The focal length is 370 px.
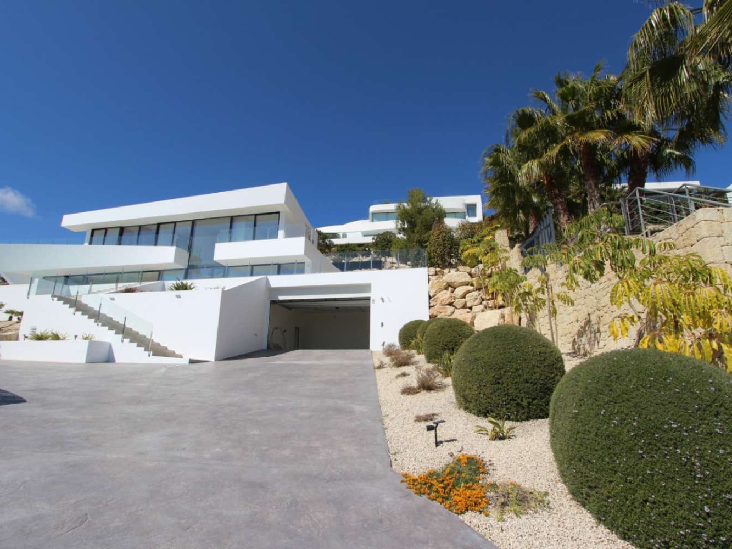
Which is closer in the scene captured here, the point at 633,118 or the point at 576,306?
the point at 633,118

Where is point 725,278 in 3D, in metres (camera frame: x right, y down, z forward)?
(4.40, 0.05, 4.56)

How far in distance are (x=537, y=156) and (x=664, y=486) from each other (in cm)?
1123

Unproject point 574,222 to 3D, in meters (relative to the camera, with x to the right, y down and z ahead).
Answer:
(3.82, -0.95, 6.80)

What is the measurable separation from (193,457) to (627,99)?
11.6 meters

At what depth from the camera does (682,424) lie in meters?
2.53

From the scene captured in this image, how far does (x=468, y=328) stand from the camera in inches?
410

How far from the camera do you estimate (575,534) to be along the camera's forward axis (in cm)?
272

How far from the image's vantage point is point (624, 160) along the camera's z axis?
39.2 ft

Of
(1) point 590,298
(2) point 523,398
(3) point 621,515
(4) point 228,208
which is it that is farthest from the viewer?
(4) point 228,208

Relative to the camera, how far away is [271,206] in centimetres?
2283

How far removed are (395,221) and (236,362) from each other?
1257 inches

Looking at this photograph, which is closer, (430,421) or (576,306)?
(430,421)

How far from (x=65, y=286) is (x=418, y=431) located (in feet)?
66.5

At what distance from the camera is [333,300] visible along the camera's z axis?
19.9 meters

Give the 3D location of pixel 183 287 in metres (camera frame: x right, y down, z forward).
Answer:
(-9.08, 0.66, 18.20)

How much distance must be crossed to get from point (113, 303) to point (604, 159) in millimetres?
19388

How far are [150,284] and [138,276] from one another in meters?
0.78

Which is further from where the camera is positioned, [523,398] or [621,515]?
[523,398]

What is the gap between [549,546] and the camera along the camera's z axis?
8.56 feet

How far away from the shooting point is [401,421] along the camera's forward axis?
18.7 feet

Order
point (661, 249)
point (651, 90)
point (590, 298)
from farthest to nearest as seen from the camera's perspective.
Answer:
point (590, 298), point (651, 90), point (661, 249)

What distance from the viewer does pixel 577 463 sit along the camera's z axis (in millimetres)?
2937
